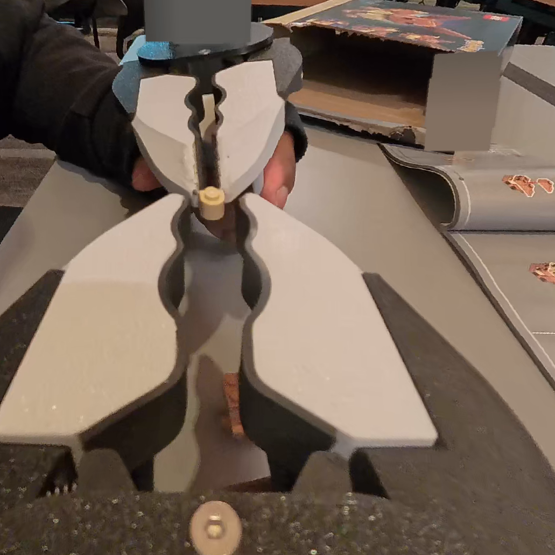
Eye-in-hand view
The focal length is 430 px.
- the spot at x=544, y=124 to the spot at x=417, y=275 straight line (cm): 35.7
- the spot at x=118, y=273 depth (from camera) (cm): 9.0
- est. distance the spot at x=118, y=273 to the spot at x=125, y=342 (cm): 2.0
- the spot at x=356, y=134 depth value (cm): 46.2
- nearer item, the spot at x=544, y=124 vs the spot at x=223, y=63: spot at x=223, y=63
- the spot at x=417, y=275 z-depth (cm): 30.1
